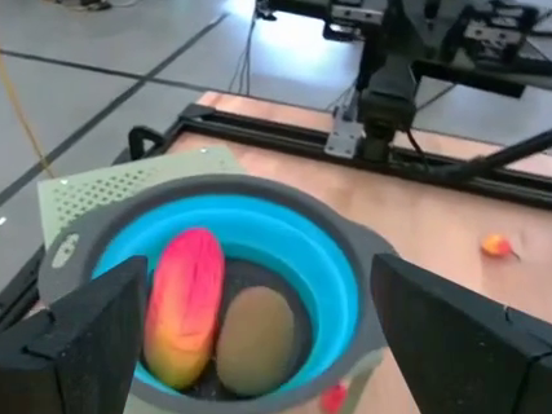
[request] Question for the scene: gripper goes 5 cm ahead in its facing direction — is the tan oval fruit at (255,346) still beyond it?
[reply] yes
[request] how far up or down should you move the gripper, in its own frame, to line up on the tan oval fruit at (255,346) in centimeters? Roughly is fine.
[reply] down by 12 cm
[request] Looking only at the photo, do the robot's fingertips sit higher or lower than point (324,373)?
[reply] higher
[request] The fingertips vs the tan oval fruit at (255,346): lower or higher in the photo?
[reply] higher
